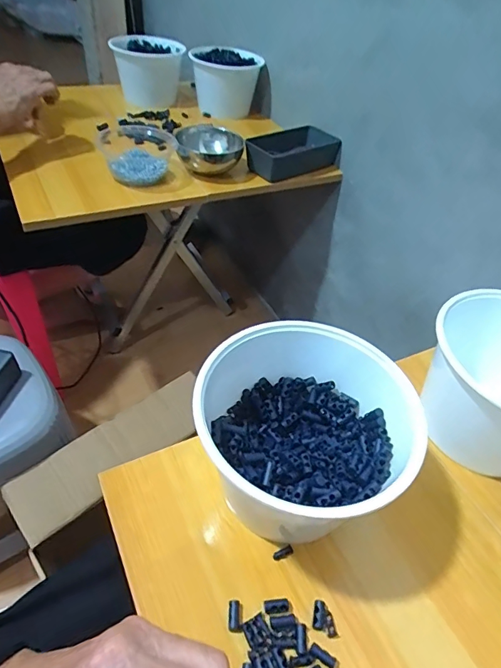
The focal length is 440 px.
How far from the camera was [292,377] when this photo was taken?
0.407 meters

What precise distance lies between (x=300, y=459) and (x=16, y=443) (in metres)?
0.486

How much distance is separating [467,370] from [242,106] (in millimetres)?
924

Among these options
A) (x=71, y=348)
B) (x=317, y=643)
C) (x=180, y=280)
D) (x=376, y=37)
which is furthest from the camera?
(x=180, y=280)

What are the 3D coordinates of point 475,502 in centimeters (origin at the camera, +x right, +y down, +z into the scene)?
(20.7, 15.5, 40.2)

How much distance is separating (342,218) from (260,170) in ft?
0.699

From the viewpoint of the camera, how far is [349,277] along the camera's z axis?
977 millimetres

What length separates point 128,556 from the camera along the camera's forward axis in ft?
1.133

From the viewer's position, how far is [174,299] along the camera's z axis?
1.293 meters

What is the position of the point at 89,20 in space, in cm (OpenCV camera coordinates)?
(-53.5, -103.8, 145.4)

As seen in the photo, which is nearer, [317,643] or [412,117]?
[317,643]

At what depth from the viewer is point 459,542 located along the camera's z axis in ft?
1.225

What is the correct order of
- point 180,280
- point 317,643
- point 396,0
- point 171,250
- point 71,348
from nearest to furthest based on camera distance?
point 317,643 < point 396,0 < point 171,250 < point 71,348 < point 180,280

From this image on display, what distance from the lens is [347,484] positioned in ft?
1.074

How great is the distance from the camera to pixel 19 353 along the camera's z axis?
0.701 meters

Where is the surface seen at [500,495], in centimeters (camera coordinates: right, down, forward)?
(23.7, 15.3, 41.6)

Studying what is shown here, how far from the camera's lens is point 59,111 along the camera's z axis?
83.6cm

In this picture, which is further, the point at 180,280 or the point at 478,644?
the point at 180,280

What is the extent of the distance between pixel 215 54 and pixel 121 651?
1.113m

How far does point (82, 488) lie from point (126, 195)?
0.637 meters

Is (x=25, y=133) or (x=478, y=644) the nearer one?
(x=478, y=644)

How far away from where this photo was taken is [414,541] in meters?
0.372

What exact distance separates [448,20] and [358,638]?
2.460 feet
